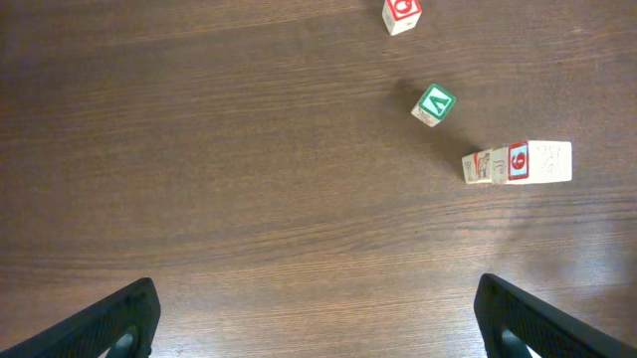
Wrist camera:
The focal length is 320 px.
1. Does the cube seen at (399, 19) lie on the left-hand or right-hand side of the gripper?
Right.
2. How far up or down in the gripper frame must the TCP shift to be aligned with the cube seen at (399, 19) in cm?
Up: 7.5 cm.
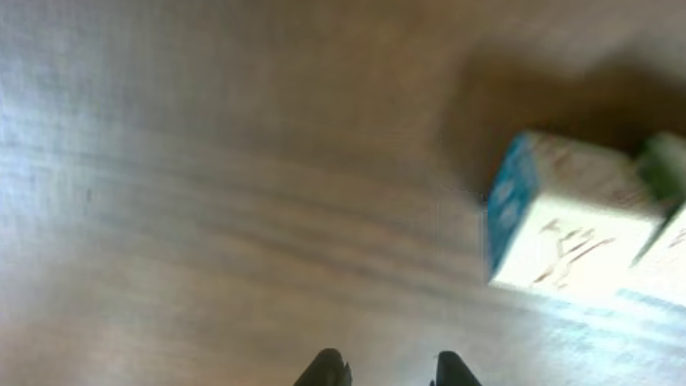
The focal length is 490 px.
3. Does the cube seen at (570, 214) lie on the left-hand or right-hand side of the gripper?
Right.
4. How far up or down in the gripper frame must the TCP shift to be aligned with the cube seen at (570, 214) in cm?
Up: 2.2 cm.
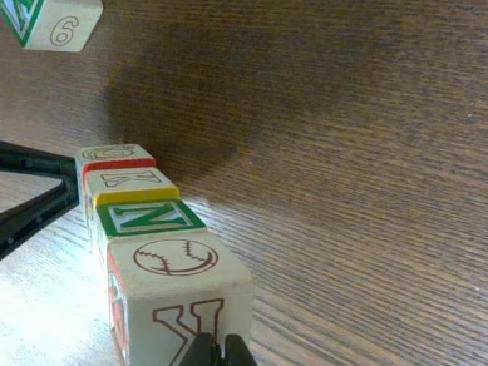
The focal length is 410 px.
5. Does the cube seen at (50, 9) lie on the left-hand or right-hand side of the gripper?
Left.
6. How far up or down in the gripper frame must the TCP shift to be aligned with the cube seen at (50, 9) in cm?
Up: 7.5 cm.
